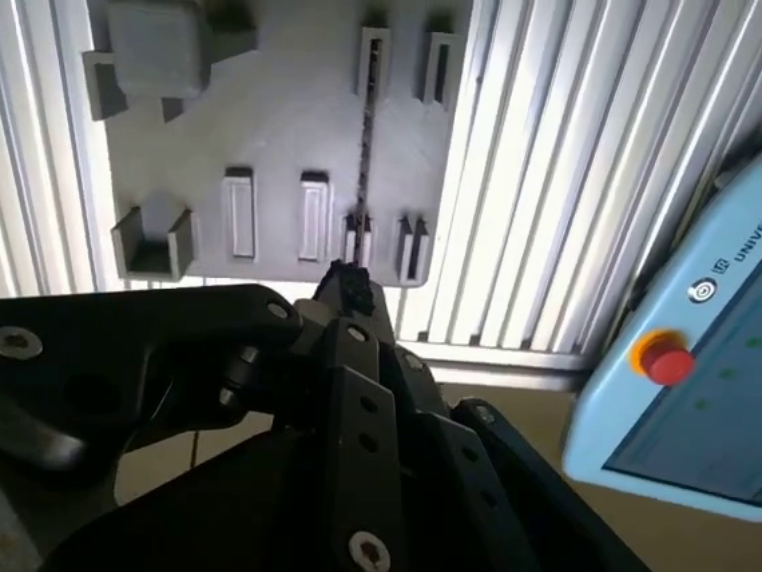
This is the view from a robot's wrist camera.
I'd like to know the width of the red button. approx. 1.2 in
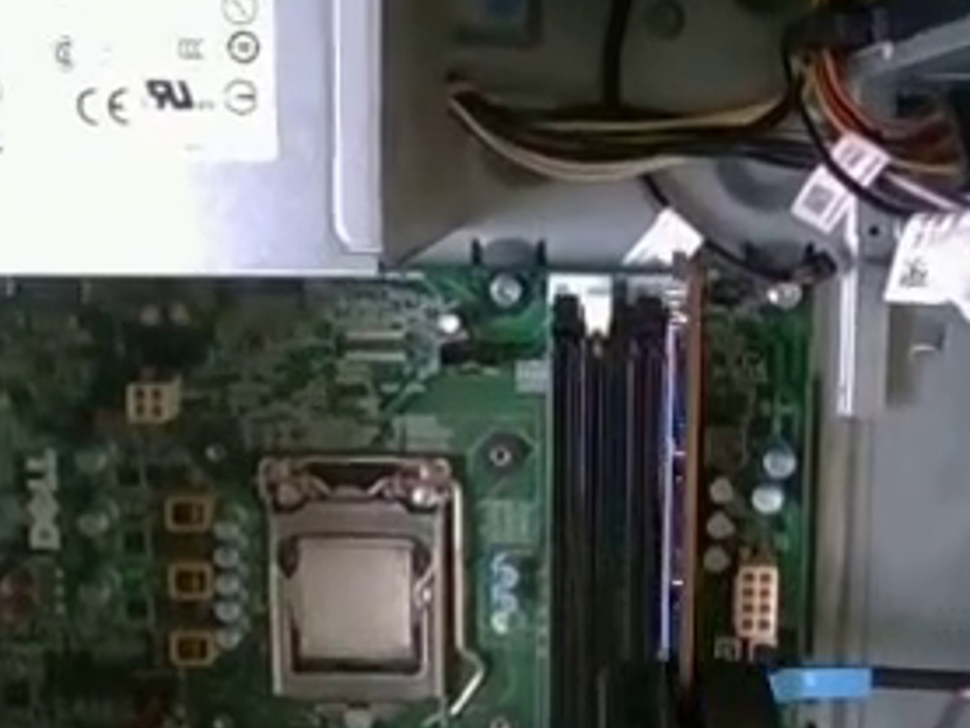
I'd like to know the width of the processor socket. approx. 1.9 in
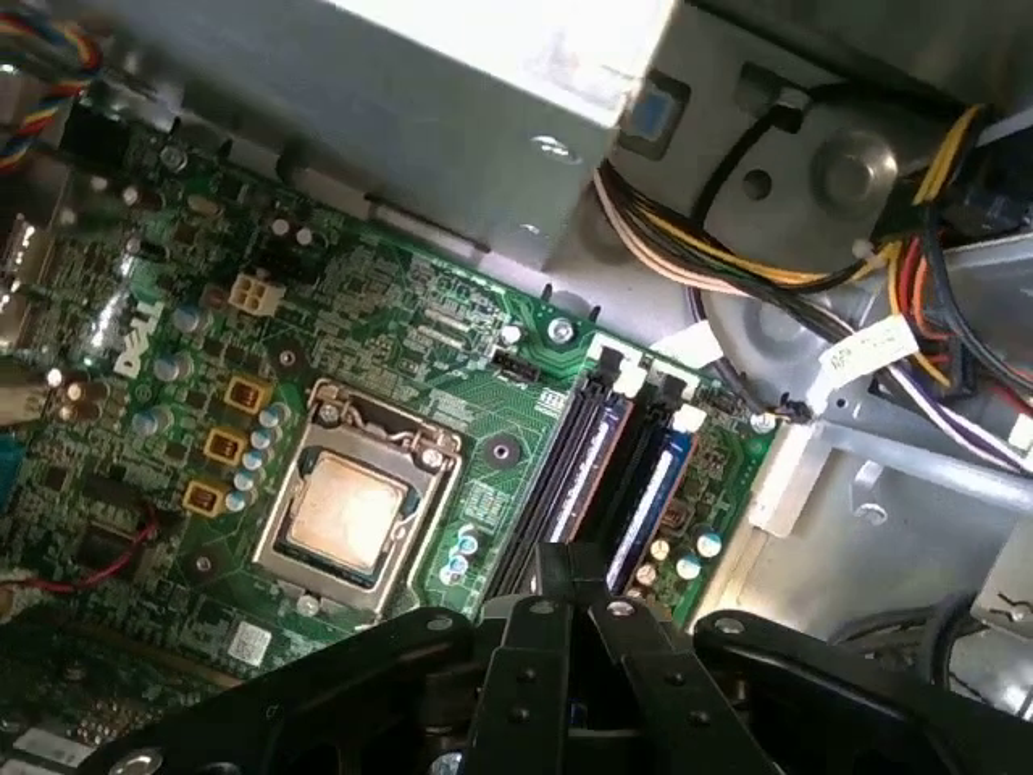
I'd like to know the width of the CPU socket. approx. 2.0 in
